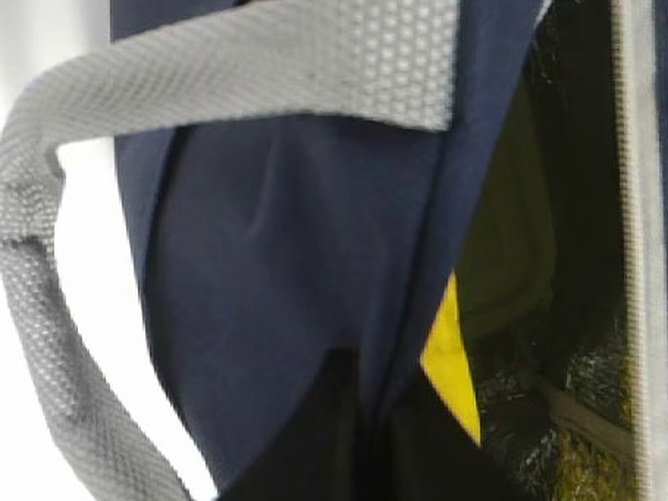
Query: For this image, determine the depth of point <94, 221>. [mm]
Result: 323 mm.
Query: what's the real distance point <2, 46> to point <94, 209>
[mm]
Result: 75 mm.
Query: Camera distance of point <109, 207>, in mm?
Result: 323 mm.
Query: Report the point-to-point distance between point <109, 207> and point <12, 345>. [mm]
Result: 74 mm.
